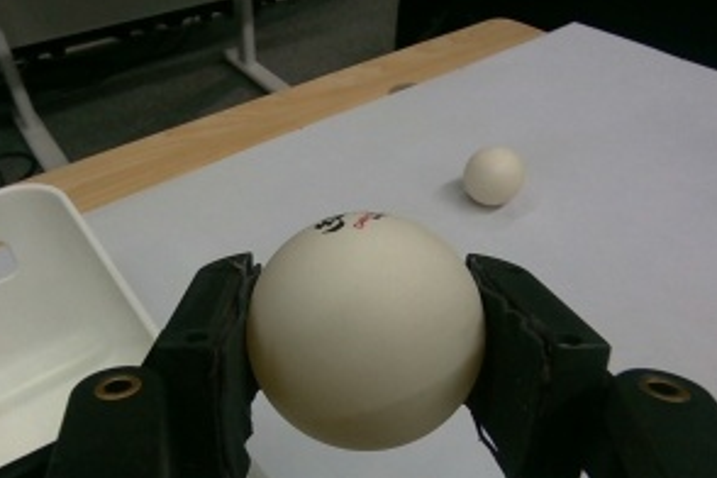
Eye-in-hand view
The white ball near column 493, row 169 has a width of 3.8 cm.
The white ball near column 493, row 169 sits 35.1 cm from the camera.
